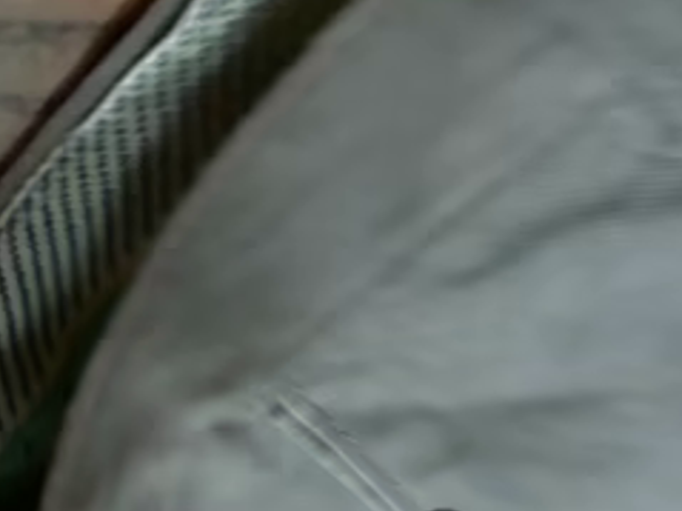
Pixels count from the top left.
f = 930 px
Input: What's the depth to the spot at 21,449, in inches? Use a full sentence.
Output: The range from the camera to the spot at 21,449 is 4.5 inches.
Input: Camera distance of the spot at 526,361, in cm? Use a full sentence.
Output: The camera is separated from the spot at 526,361 by 13.6 centimeters.
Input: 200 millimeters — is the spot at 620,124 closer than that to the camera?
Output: yep
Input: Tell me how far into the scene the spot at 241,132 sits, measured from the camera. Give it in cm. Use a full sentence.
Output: The estimated depth of the spot at 241,132 from the camera is 9.1 centimeters.
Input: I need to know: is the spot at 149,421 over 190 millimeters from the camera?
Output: nope
